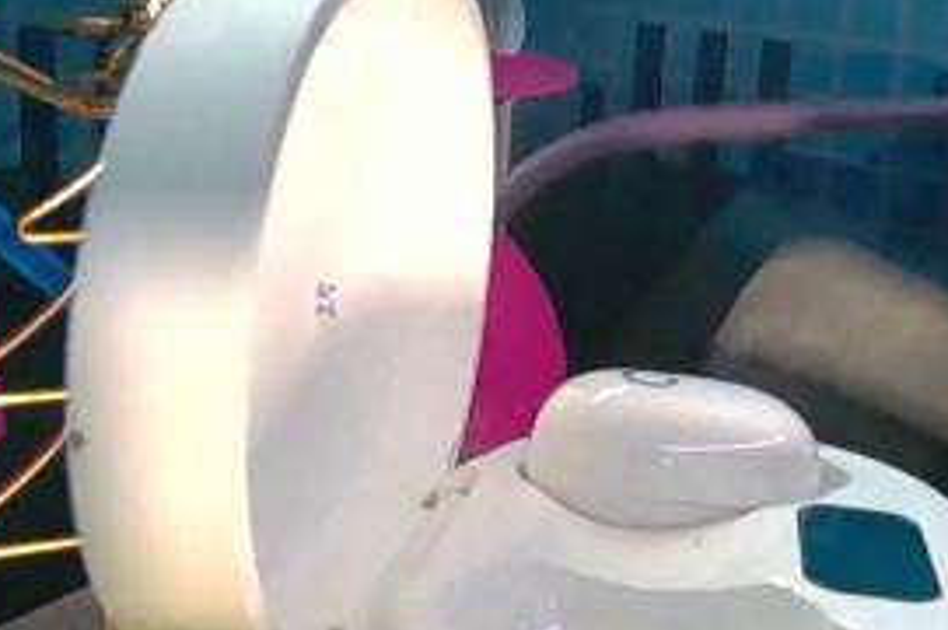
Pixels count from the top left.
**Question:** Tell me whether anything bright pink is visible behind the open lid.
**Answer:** Yes, there is.

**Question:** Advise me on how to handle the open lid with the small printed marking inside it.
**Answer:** Hold it gently by the rim and avoid bending it back, so the hinge isn't strained.

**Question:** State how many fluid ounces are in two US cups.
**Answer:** 16 fluid ounces

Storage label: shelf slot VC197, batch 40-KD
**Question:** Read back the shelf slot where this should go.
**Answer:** VC197

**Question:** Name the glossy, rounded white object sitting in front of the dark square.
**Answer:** A wireless earbud

